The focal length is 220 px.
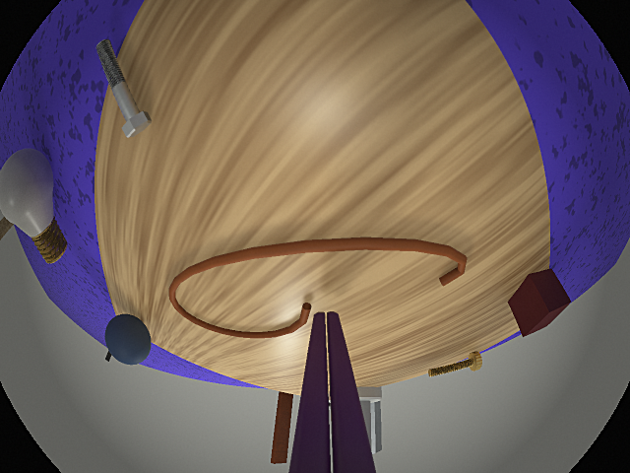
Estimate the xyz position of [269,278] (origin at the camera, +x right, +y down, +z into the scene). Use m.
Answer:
(-0.022, 0.020, 0.099)

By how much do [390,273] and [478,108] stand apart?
0.07 metres

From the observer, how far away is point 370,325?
125 mm

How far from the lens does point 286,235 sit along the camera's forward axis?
81 millimetres

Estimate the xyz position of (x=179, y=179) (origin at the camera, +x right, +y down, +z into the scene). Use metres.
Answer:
(-0.050, -0.021, 0.067)

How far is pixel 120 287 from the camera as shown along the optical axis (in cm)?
13.0

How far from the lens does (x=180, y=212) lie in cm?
7.7

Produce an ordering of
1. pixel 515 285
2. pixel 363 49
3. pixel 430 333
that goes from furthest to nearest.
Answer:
pixel 430 333 → pixel 515 285 → pixel 363 49

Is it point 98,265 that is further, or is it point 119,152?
point 98,265

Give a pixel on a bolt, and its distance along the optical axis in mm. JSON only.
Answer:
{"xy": [123, 92], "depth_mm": 38}

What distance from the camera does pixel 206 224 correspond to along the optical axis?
0.08 m

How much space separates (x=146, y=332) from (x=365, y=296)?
222 mm

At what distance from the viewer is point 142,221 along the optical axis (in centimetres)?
8.1

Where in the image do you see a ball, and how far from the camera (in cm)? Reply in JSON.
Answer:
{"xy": [128, 339], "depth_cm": 13.6}

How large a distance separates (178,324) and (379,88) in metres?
0.21

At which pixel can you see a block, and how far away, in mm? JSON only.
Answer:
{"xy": [538, 302], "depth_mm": 78}

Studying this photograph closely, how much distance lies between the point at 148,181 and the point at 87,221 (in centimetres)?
8.3

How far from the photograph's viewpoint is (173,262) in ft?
0.32

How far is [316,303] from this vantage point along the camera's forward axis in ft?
0.36

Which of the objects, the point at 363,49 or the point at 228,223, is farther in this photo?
the point at 228,223
